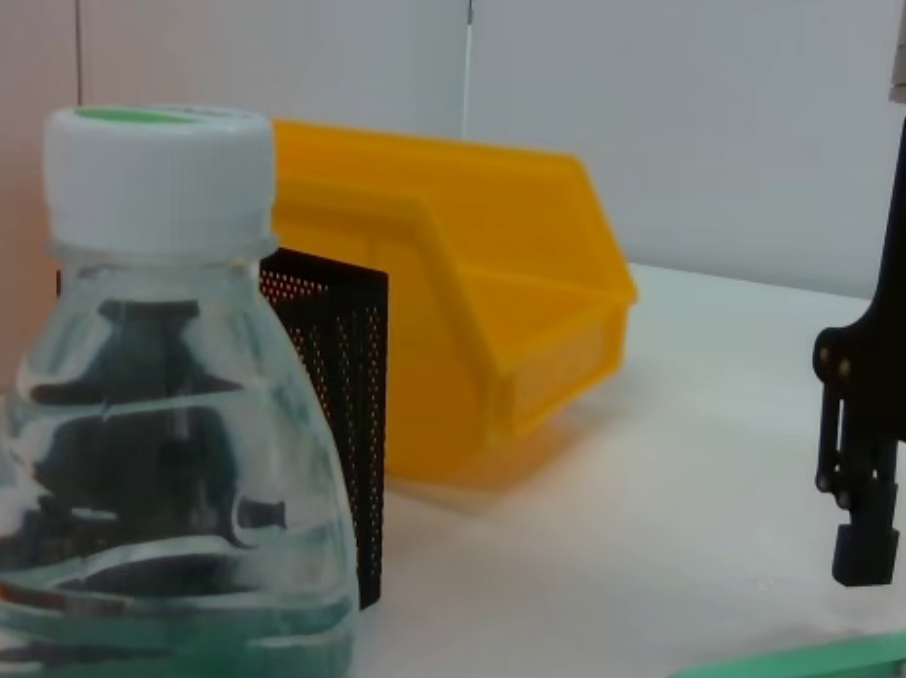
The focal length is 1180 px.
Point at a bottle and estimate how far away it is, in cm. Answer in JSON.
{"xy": [162, 536], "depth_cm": 16.0}
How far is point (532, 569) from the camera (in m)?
0.412
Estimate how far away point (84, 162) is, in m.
0.156
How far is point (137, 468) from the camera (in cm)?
16.0
